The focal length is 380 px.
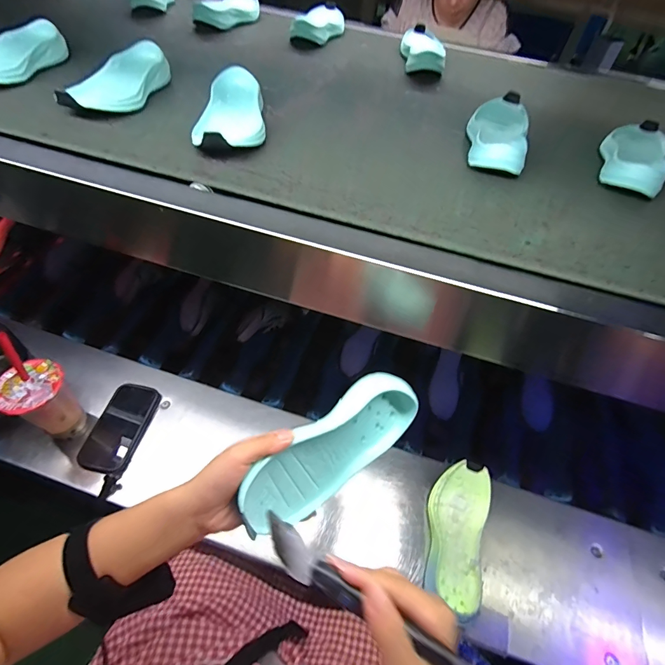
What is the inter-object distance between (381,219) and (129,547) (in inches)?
15.51

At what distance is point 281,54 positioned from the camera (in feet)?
2.400

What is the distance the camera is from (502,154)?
0.484m

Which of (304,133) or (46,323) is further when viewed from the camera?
(46,323)

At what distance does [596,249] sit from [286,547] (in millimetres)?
437

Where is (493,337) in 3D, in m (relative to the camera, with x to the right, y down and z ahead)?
(0.321, 0.010, 0.760)

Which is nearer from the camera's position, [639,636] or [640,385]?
[639,636]

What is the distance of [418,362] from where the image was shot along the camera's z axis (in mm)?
889

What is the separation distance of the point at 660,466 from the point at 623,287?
649 millimetres

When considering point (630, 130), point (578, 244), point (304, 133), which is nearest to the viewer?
point (578, 244)

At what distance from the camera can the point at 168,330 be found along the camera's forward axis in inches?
33.31

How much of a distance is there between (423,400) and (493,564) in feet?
1.025

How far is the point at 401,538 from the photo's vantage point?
612 mm

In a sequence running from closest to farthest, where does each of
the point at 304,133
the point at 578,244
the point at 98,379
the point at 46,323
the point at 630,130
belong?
1. the point at 578,244
2. the point at 304,133
3. the point at 630,130
4. the point at 98,379
5. the point at 46,323

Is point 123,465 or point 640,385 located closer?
point 123,465

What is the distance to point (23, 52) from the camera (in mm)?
553

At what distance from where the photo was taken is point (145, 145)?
0.477 m

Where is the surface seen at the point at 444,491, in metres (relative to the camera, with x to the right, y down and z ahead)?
(0.184, 0.262, 0.626)

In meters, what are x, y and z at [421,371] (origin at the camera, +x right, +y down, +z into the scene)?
(0.199, 0.088, 0.851)

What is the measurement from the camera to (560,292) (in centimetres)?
36.3

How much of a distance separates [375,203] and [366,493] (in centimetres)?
47.5

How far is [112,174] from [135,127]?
4.80 inches

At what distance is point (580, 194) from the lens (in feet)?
1.630
